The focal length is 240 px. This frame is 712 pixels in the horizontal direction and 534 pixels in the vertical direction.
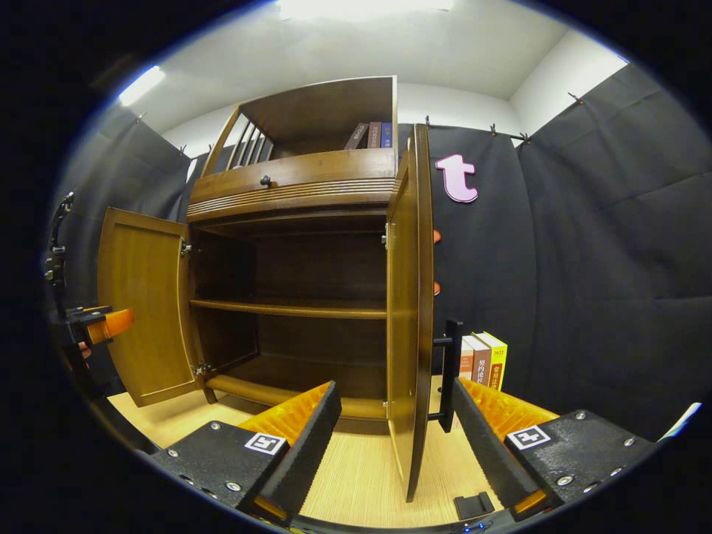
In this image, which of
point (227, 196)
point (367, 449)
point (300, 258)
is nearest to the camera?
point (367, 449)

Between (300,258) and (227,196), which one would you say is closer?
(227,196)

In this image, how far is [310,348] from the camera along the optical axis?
23.9cm

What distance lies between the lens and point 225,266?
211mm

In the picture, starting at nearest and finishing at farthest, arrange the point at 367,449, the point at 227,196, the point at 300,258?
the point at 367,449 → the point at 227,196 → the point at 300,258

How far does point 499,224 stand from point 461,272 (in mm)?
88

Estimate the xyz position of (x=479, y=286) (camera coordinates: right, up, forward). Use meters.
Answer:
(0.142, -0.026, 0.248)

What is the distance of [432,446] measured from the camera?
103 millimetres

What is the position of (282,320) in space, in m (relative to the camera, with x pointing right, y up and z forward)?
(-0.083, -0.065, 0.248)

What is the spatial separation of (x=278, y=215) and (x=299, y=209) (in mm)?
19

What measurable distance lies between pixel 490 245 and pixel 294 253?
22.6cm

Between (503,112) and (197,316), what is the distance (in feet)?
2.192

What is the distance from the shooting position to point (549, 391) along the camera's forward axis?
0.590 feet

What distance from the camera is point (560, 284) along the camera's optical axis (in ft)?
0.655

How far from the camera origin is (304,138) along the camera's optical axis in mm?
262

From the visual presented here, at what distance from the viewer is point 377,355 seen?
0.731 feet

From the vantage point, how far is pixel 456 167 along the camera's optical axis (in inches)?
10.63

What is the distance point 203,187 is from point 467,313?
1.002 ft

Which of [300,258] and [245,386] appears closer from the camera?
[245,386]

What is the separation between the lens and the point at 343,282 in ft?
0.768

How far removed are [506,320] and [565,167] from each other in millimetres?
239

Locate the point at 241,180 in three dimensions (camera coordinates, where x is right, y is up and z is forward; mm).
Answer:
(-87, 72, 152)

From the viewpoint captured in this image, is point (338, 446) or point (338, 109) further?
point (338, 109)
